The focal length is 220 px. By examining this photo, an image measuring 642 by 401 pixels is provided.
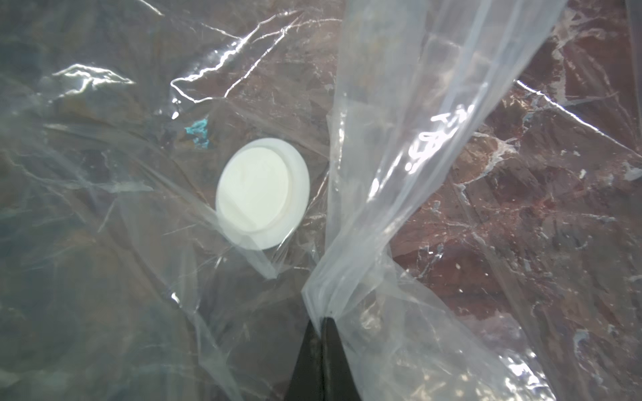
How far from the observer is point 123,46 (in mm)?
183

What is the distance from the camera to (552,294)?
0.136 m

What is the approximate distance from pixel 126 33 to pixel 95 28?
0.027m

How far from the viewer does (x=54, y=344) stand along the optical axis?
0.123m

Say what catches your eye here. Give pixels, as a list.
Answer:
- white valve [262, 194]
- bag [399, 138]

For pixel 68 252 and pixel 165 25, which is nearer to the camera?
pixel 68 252

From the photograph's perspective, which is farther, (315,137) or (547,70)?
(547,70)

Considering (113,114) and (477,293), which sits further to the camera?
(113,114)

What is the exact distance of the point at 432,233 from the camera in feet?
0.477

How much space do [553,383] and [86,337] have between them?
0.852 ft

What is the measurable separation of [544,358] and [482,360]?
0.118ft

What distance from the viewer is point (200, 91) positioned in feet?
0.566

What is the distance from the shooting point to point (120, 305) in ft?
0.425

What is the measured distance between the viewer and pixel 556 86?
181 millimetres

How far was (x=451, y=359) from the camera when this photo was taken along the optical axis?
4.92 inches

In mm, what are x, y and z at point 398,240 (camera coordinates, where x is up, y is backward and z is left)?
(-25, -144, -50)

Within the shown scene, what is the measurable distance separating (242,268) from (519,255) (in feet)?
0.572

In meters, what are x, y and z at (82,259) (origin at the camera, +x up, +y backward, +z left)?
(-0.035, -0.136, 0.145)
